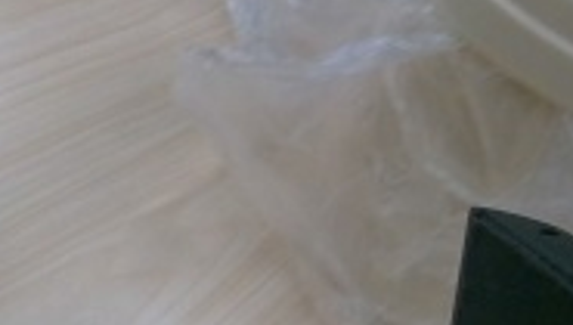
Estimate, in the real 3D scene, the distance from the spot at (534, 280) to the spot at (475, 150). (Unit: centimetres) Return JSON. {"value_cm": 12.5}
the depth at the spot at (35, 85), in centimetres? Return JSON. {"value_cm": 30.9}
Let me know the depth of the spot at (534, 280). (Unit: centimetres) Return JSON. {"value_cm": 9.0}
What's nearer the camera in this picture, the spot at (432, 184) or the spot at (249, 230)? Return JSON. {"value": "spot at (432, 184)"}
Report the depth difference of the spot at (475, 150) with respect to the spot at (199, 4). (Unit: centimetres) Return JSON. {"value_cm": -18.5}
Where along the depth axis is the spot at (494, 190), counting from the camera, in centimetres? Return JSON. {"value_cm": 21.3}
